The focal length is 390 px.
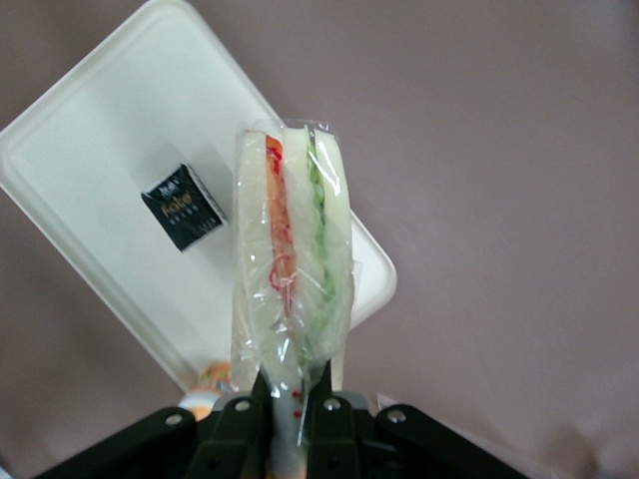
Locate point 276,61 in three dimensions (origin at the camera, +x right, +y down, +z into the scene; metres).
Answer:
(-0.049, -0.182, 0.390)

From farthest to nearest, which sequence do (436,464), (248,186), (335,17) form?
(335,17)
(248,186)
(436,464)

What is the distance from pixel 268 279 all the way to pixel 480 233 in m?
0.330

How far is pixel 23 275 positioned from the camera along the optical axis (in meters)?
0.416

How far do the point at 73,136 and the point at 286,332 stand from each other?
15.07 inches

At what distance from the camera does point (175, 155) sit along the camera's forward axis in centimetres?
39.8

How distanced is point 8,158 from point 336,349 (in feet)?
1.436

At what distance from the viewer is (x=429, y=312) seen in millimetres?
426

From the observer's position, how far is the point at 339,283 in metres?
0.152

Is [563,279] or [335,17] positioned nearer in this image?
[335,17]

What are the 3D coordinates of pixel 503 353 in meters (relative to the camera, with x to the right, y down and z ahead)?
(0.204, 0.129, 0.433)

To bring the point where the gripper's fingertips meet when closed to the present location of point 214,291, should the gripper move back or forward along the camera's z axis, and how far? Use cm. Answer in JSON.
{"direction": "forward", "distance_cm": 26.3}

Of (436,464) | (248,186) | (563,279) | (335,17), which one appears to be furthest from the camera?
(563,279)

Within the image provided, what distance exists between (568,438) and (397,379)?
8.52 inches

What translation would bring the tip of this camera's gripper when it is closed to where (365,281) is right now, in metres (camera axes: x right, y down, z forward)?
(0.055, -0.008, 0.263)

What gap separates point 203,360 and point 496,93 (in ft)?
1.401

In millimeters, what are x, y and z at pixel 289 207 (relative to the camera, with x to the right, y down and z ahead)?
(-15, -14, 162)

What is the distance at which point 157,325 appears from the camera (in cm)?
42.2

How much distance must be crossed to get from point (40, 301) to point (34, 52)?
261 mm

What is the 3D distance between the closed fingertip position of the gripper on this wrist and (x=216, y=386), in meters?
0.267

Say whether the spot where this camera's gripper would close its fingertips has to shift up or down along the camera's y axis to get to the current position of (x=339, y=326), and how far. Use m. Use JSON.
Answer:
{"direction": "up", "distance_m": 0.020}

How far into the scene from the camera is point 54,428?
1.443 ft

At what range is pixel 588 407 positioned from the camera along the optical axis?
44.2 cm

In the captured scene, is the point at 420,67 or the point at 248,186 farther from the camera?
the point at 420,67

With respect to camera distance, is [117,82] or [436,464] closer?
[436,464]

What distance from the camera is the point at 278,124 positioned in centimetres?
39.5

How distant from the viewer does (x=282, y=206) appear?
162mm
